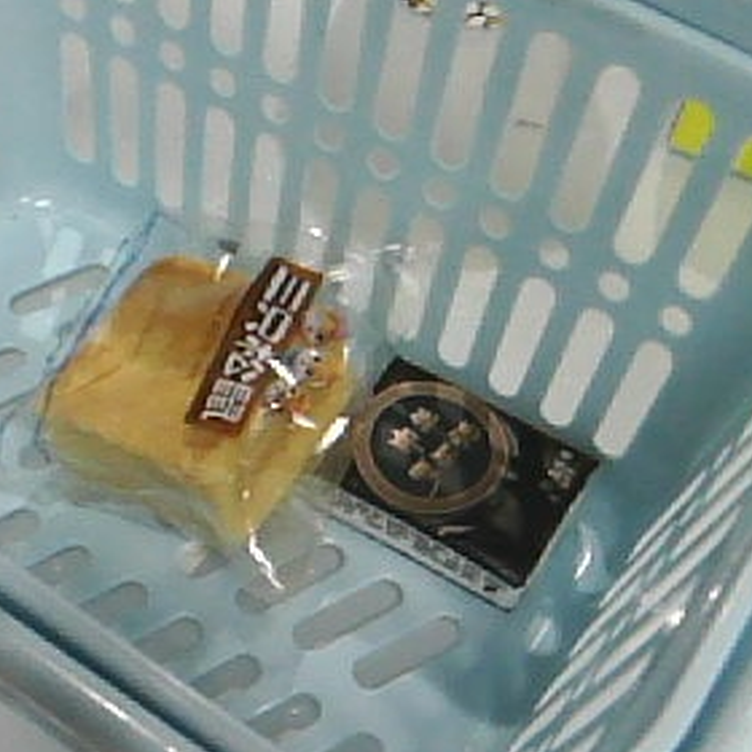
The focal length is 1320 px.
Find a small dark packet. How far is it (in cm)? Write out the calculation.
Position in the image: (457, 484)
Edges: (352, 427), (552, 536)
Apparent size = √((552 − 352)² + (536 − 427)²) = 228 px
Actual size ≈ 7.0 cm
Distance = focal length × actual size / apparent size = 1320 × 7.0 / 228 = 40.5 cm
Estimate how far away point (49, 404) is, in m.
0.395
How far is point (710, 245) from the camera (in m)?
0.338
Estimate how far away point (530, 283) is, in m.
0.388
